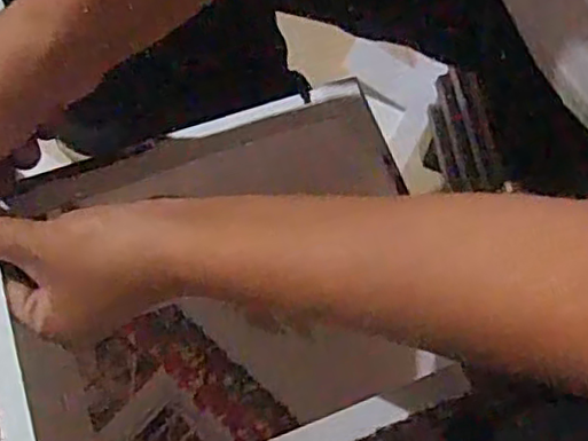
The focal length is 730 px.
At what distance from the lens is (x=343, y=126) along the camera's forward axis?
0.429m

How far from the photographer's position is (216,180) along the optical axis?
41.8 cm

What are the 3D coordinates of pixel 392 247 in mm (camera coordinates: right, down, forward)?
(42, 12, 321)

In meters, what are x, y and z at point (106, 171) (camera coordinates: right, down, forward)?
(-0.106, -0.028, 0.405)

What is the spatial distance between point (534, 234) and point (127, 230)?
0.178 metres

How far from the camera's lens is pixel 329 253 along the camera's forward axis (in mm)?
324

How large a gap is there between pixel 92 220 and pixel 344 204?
0.121m

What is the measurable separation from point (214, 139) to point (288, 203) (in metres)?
0.087

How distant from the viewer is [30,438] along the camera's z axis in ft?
1.138

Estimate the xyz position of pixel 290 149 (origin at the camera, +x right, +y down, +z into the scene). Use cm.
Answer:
(-0.3, -4.1, 42.6)

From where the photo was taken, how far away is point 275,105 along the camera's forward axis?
1.421ft

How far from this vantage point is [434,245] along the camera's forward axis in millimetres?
317

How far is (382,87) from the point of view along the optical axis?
31.13 inches

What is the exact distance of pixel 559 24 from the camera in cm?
37.2

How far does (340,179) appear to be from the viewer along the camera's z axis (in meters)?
0.424
